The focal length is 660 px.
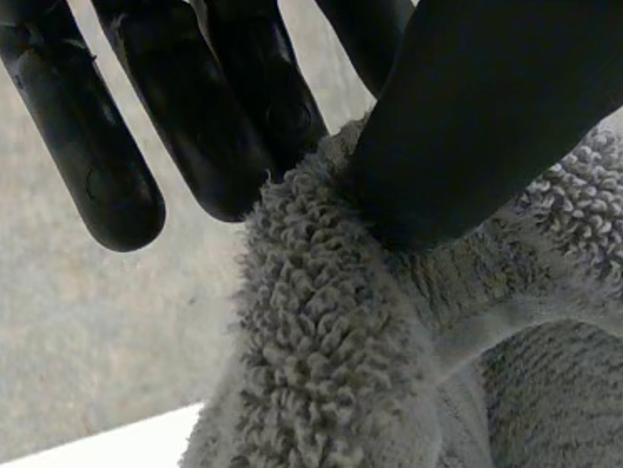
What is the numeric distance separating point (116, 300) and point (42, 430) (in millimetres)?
144

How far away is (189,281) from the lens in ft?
2.104

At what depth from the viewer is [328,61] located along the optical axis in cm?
64.8

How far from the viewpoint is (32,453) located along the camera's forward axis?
0.627 metres

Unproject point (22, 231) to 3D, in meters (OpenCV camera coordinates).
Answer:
(-0.267, -0.002, 0.605)

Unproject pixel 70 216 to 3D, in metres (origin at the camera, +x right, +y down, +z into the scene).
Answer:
(-0.225, -0.016, 0.612)

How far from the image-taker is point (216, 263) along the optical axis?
2.116 ft

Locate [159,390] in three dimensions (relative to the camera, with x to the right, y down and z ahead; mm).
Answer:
(-149, 154, 646)

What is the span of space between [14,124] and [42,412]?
0.893ft

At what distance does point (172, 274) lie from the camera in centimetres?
63.7

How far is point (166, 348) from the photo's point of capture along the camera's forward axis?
644mm

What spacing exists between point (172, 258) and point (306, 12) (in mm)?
274

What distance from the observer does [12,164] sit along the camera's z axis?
1.958 feet

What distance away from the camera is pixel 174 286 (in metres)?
0.639

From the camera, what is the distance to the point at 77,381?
2.067ft
